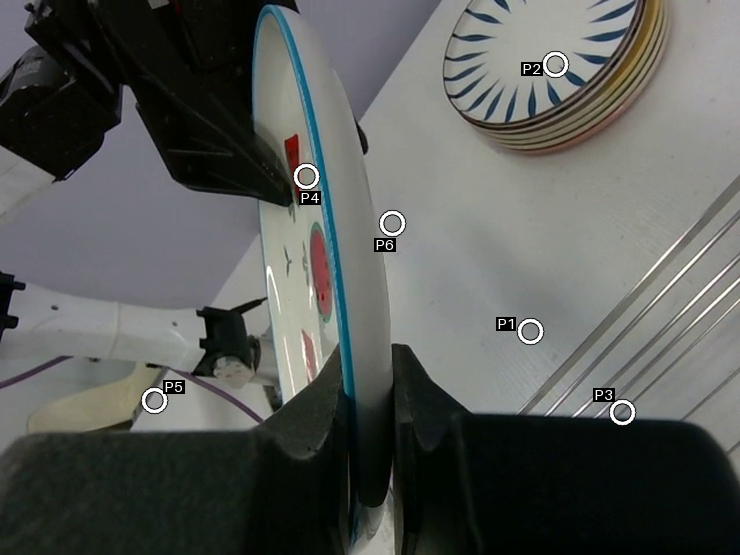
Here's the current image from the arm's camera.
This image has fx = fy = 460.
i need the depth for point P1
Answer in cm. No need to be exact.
44
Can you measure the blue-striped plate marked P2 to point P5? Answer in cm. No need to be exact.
101
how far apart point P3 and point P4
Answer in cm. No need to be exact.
32
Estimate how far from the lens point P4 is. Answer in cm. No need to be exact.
21
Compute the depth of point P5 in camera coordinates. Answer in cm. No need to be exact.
101
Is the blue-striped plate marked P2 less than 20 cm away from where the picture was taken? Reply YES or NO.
NO
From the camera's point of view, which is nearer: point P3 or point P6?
point P3
